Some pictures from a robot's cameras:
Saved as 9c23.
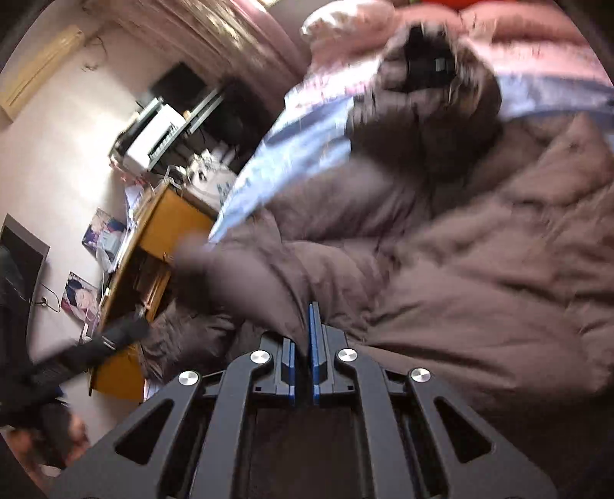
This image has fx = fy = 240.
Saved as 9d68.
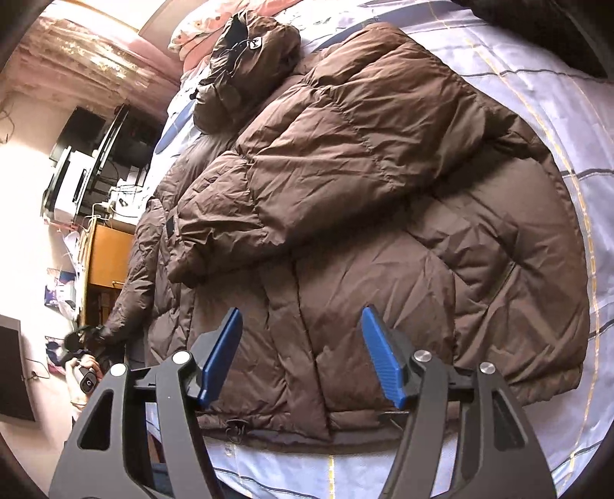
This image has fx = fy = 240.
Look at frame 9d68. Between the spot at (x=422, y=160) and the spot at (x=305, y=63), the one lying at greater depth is the spot at (x=305, y=63).
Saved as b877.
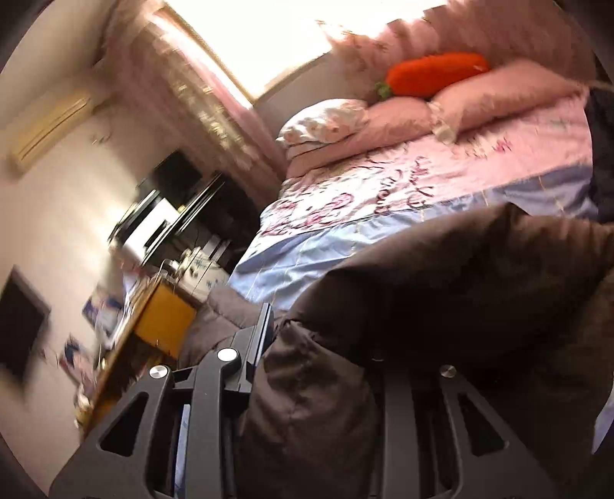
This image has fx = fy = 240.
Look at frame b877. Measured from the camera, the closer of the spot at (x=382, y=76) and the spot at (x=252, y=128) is the spot at (x=382, y=76).
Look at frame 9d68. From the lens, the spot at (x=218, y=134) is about 40 centimeters away.
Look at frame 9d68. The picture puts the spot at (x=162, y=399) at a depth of 5 centimeters.
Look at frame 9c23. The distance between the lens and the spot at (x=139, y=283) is 101 centimeters.
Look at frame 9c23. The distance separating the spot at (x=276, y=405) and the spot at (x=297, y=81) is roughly 169 centimeters.
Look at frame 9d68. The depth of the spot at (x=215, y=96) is 35 centimeters.
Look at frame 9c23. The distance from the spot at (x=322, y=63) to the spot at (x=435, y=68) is 81 centimeters.
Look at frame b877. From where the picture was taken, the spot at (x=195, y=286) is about 155 centimeters away.
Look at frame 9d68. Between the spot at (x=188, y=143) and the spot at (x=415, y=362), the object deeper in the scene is the spot at (x=188, y=143).
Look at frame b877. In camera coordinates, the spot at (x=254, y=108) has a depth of 147 centimeters.
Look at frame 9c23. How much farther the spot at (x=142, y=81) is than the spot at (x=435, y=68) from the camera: 93 centimeters.
